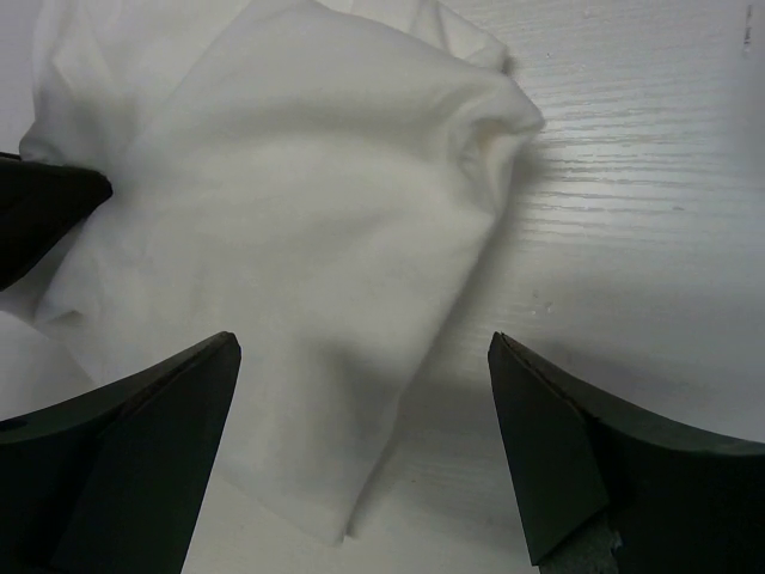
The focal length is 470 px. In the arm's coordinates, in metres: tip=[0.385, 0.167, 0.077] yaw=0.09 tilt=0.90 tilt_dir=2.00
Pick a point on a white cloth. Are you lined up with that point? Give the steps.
White cloth: pixel (306, 160)
Where the gripper would land if it went straight down: (420, 325)
Gap right in the image ≈ -0.054 m
Gap up in the image ≈ 0.073 m
Image right, in the arm's axes = (cos(yaw), sin(yaw)) = (cos(0.09), sin(0.09)) = (0.996, 0.090)
Image up, in the arm's axes = (-sin(yaw), cos(yaw)) = (-0.090, 0.996)
Move = gap right · image right + gap up · image up = -0.054 · (0.996, 0.090) + 0.073 · (-0.090, 0.996) = (-0.060, 0.068) m
Target = tip + move = (0.385, 0.167) + (-0.060, 0.068) = (0.325, 0.235) m
Length of the move = √((-0.060)² + 0.068²) = 0.091 m
Lined up (within 0.02 m)? 0.091 ≥ 0.02, so no
